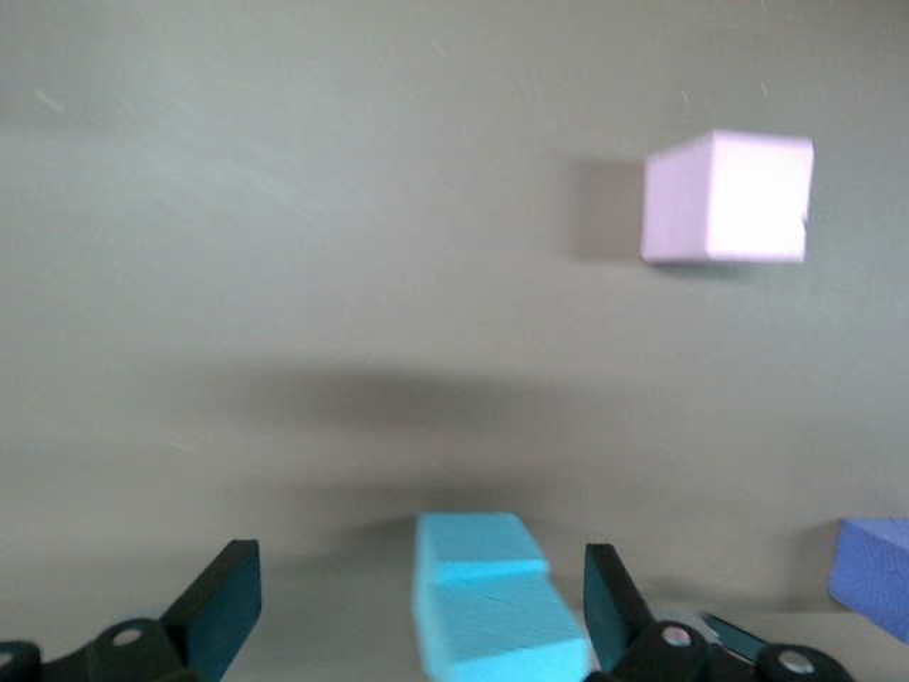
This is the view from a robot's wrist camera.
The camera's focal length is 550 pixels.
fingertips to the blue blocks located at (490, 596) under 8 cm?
no
